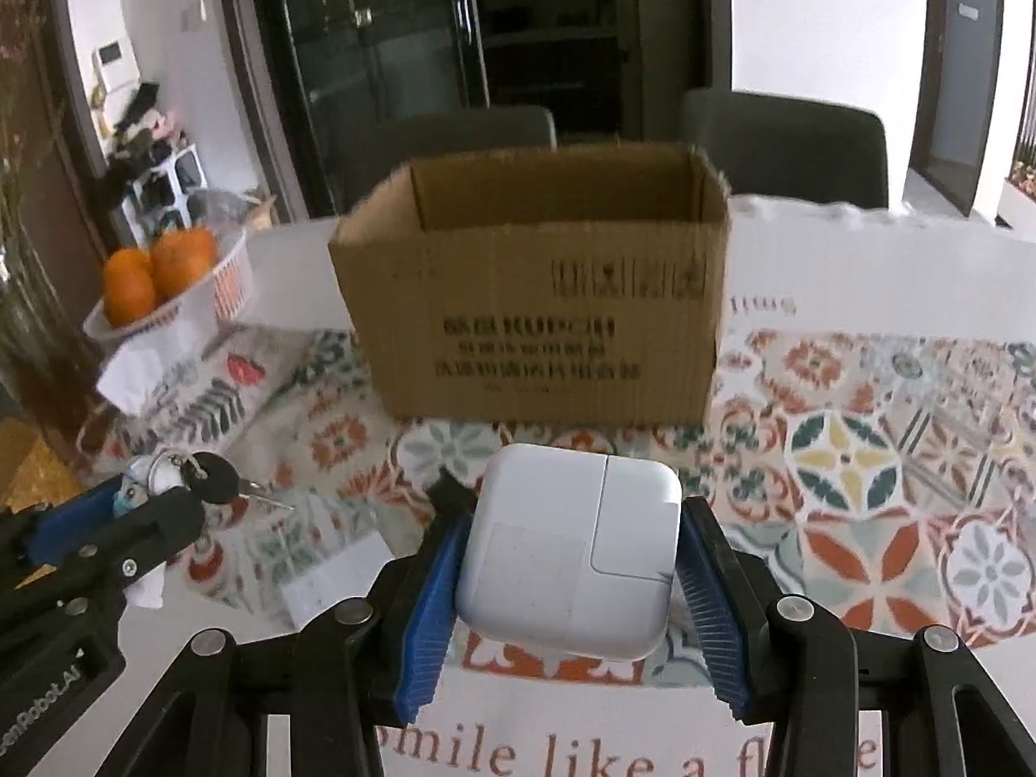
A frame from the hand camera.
[request] To widen the gap between the key at pixel column 209, row 473 and the white square power adapter at pixel column 574, row 537 by moving only the key at pixel column 209, row 473, should it be shoved left or right in the image?
[reply] Left
[request] Imagine showing someone this image flipped left-to-right; which object would they see farther left, the white square power adapter at pixel column 574, row 537 or the key at pixel column 209, row 473?
[reply] The white square power adapter
[request] Of the left or right border of the picture, which does the patterned cloth at pixel column 996, row 492 sit away from?
[reply] Left
[request] Which would take less wrapping paper to cover completely, the cardboard box at pixel column 528, row 285 or the white square power adapter at pixel column 574, row 537?
[reply] The white square power adapter
[request] Which of the white square power adapter at pixel column 574, row 537 or the cardboard box at pixel column 528, row 285 would need the larger backdrop to be photographed in full?
[reply] The cardboard box
